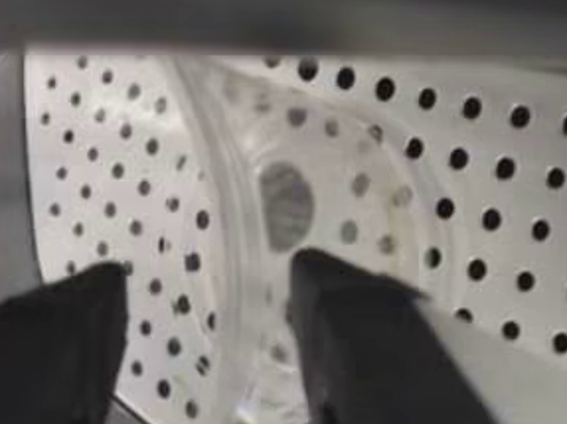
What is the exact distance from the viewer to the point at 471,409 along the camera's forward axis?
0.248ft

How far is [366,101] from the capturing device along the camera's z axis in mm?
227

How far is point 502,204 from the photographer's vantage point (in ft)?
0.689

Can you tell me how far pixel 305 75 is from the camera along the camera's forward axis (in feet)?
0.786

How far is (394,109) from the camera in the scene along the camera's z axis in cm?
22.3

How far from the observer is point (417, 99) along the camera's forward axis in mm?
221

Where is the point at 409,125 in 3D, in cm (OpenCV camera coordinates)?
(2.2, -1.5, 22.1)

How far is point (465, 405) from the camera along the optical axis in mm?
77

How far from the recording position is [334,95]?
0.232 m

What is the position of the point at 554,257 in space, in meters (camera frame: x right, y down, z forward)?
(0.043, 0.007, 0.204)

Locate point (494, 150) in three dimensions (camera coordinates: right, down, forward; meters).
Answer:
(0.034, -0.010, 0.211)

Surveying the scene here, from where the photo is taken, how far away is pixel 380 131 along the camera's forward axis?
8.81 inches
